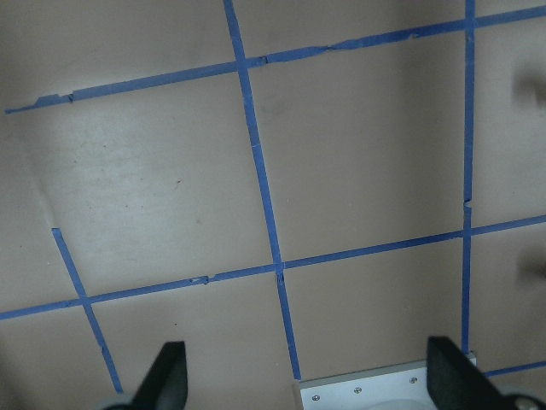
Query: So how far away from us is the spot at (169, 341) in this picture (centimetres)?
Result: About 52.8 centimetres from the camera.
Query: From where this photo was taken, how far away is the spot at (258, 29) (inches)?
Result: About 15.6 inches from the camera.
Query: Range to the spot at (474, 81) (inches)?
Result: I'd say 16.8 inches.
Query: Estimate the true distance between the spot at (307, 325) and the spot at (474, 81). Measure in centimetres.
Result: Estimated: 35.5 centimetres.
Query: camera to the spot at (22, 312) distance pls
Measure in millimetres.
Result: 498 millimetres.
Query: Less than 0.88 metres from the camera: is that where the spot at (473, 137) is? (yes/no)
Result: Yes
